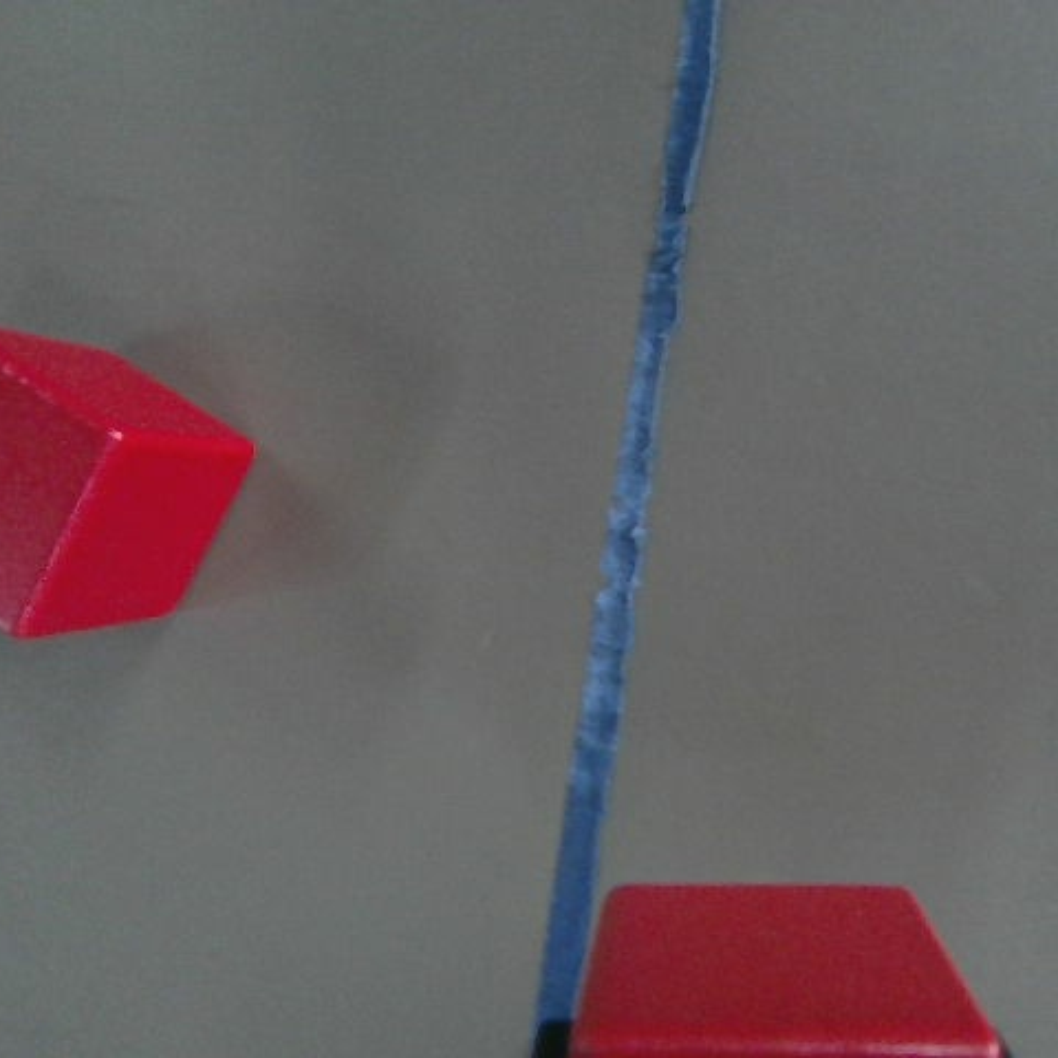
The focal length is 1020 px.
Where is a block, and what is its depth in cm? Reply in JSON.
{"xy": [104, 479], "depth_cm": 20.2}
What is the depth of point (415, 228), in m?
0.24
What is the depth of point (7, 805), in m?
0.26
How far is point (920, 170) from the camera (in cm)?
22.4
